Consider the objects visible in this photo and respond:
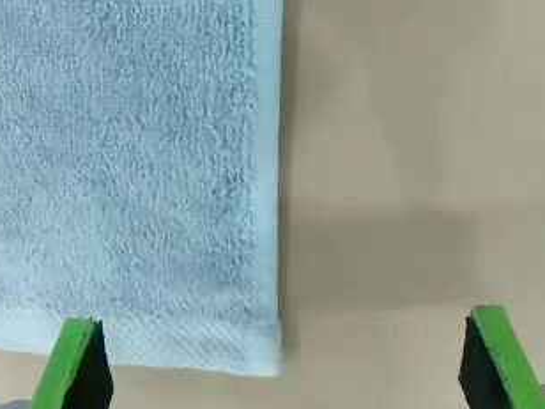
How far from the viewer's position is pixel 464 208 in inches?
6.35

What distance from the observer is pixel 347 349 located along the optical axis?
0.183 metres

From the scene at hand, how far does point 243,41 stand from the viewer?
14.8cm

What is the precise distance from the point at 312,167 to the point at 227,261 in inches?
1.40

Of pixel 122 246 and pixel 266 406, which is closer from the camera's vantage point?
pixel 122 246

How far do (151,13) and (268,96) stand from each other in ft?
0.113

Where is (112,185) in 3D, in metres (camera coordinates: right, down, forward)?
(-0.042, -0.005, 0.166)

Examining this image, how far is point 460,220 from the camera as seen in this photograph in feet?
0.534

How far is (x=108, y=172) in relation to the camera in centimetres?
16.5

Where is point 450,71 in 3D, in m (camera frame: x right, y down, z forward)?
(0.042, -0.031, 0.147)

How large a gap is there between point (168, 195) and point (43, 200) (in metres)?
0.036

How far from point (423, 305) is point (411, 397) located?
3.4cm

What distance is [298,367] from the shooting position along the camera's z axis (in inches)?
7.35

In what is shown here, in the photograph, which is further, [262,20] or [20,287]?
[20,287]

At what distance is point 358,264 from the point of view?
0.171 meters

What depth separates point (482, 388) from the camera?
12.2cm

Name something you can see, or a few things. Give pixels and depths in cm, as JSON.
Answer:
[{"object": "towel", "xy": [6, 16], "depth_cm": 14.9}]

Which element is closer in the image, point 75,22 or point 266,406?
point 75,22
